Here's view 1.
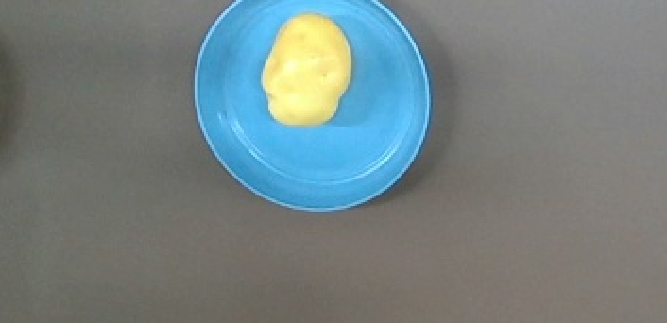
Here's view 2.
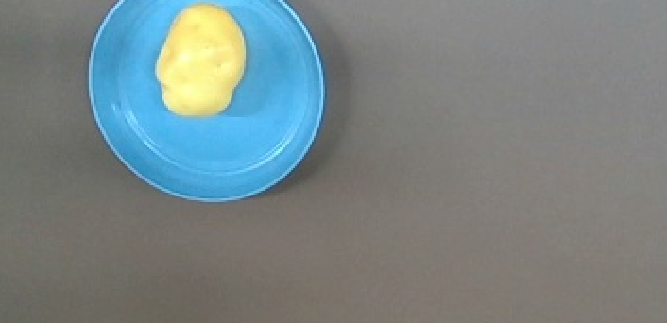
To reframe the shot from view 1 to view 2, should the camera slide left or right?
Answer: Right.
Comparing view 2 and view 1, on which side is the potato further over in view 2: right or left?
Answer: Left.
